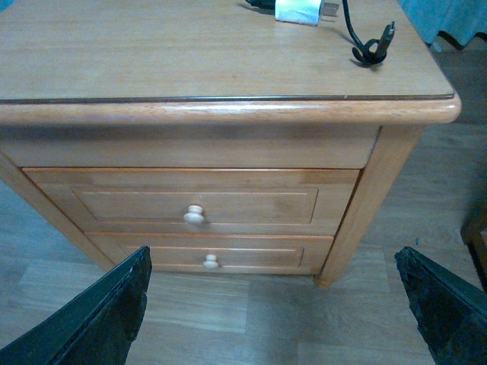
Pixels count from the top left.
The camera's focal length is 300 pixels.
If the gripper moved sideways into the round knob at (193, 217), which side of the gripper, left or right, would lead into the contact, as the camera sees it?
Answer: left
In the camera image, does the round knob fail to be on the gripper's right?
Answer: yes
